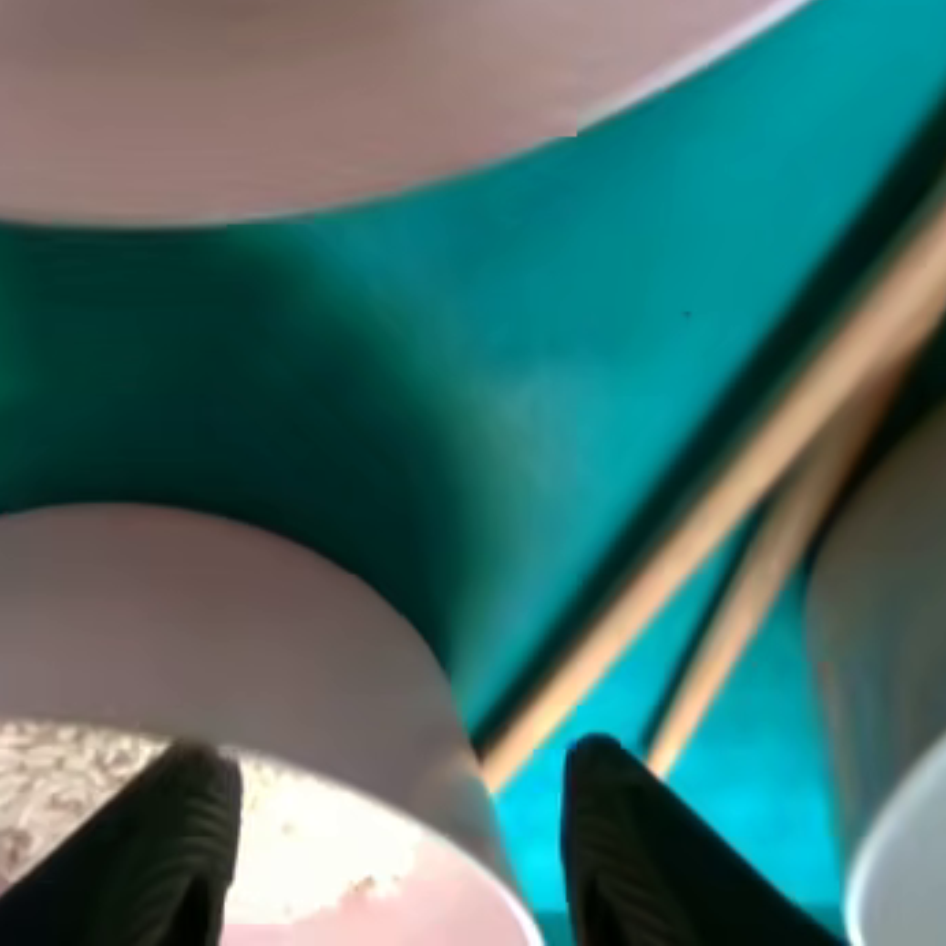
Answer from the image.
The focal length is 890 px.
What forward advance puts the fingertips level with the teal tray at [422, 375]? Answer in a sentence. The approach depth from the fingertips to the teal tray at [422, 375] is about 35 millimetres.
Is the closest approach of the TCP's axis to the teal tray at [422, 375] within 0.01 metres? No.
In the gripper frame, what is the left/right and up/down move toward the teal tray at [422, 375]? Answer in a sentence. To line the gripper up with the teal tray at [422, 375] in its own frame, it should move 3 millimetres right and 32 millimetres up.
